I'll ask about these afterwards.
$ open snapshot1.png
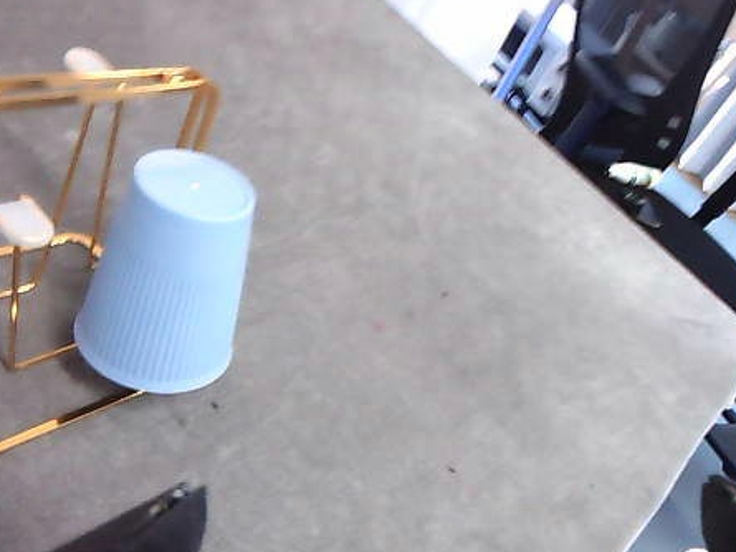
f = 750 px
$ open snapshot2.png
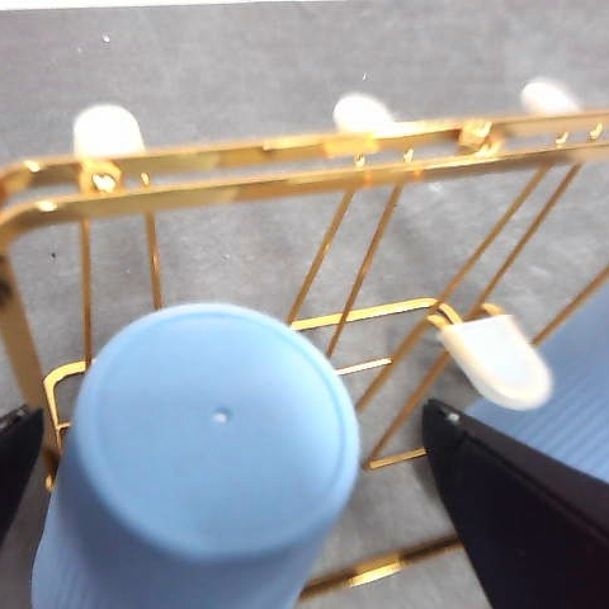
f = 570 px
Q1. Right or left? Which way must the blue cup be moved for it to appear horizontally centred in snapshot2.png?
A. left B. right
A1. B

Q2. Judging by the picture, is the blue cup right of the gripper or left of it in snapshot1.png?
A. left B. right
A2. A

